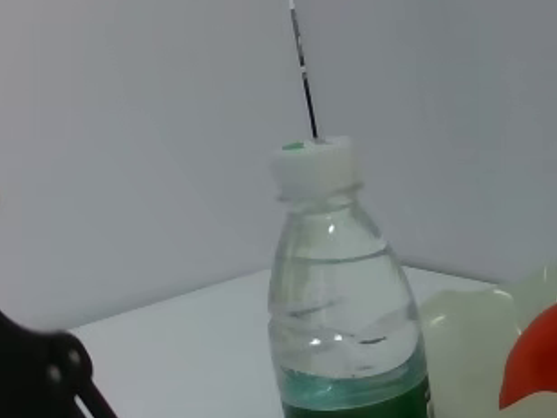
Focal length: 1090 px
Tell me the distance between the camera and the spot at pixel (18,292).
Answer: Seen from the camera, the spot at pixel (18,292) lies at a depth of 92.0 centimetres.
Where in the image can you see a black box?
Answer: I can't see the black box here.
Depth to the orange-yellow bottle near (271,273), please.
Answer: I don't see an orange-yellow bottle.
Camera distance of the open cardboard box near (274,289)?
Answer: I can't tell, because I don't see any open cardboard box.
